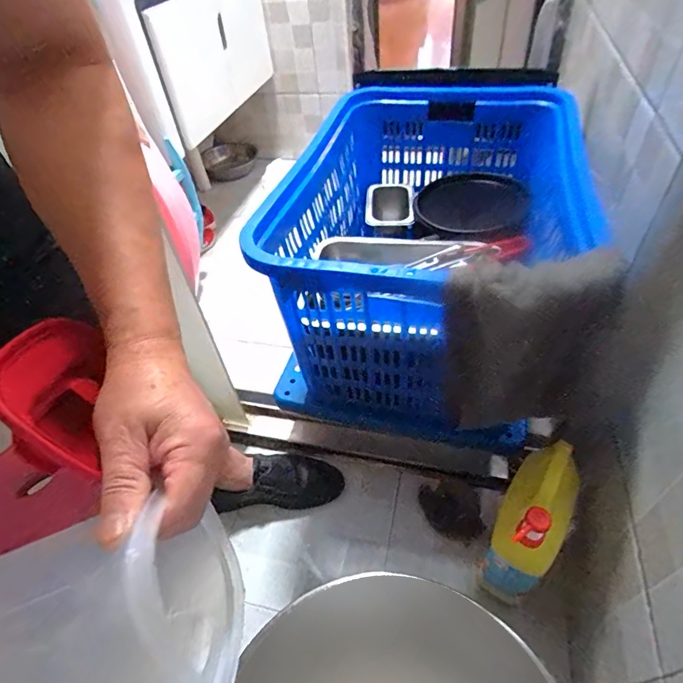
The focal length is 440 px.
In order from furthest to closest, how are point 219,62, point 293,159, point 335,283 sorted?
1. point 293,159
2. point 219,62
3. point 335,283

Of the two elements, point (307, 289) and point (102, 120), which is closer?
point (102, 120)

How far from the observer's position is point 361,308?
608 mm

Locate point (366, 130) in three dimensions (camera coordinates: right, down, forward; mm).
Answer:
(57, -472, 980)

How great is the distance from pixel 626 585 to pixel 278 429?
64.8cm

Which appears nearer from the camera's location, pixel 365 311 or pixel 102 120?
pixel 102 120

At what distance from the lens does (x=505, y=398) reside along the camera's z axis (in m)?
0.629

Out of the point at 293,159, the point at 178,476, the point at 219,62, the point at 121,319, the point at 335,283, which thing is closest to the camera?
the point at 178,476

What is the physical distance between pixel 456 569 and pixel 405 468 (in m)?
0.196

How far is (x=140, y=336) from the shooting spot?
301mm

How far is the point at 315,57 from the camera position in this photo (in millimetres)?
1503

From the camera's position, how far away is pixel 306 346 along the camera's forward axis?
700 millimetres

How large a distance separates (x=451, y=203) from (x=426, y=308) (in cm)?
55.3

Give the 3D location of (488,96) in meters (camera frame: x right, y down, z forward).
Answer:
(0.295, -0.491, 0.879)

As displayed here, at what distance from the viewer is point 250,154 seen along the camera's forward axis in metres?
1.766

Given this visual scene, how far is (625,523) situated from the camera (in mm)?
516

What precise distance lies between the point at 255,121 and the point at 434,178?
999mm

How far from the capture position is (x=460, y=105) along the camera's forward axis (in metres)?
0.947

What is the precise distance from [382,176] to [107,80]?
2.611 ft

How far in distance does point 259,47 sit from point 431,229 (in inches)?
41.25

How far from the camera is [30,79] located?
0.960ft

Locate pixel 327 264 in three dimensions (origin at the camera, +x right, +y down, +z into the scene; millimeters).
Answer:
(-17, -94, 534)

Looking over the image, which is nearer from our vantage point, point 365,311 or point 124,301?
point 124,301
